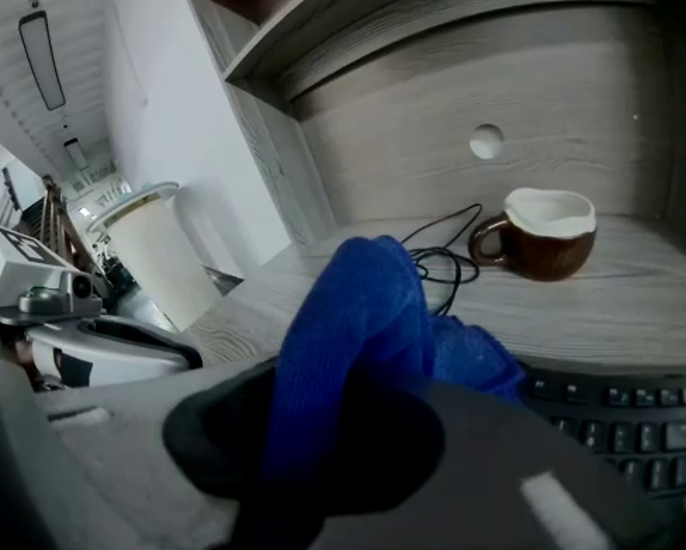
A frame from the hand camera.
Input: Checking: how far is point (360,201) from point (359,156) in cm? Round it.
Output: 9 centimetres.
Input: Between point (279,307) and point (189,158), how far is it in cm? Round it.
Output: 99 centimetres.
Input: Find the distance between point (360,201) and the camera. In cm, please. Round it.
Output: 42 centimetres.
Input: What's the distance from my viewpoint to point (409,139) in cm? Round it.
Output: 30 centimetres.
